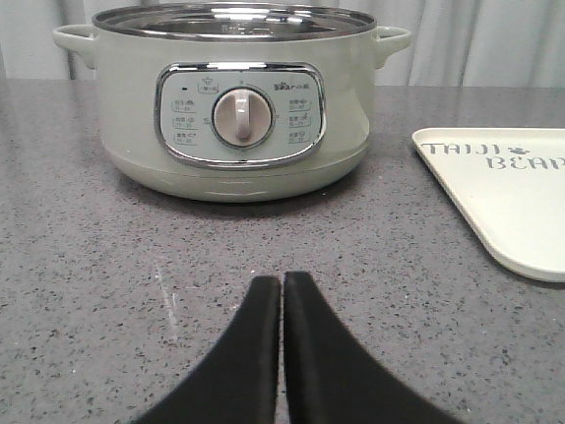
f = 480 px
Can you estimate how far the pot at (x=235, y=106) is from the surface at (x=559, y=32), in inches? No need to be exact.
26 in or so.
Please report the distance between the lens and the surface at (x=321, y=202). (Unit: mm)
402 mm, roughly.
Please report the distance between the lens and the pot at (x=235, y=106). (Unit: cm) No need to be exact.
32 cm.
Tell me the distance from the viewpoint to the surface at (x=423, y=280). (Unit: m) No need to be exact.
Estimated at 0.31 m.
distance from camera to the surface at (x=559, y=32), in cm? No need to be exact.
It's 75 cm away.
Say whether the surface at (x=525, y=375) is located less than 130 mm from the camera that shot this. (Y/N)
N
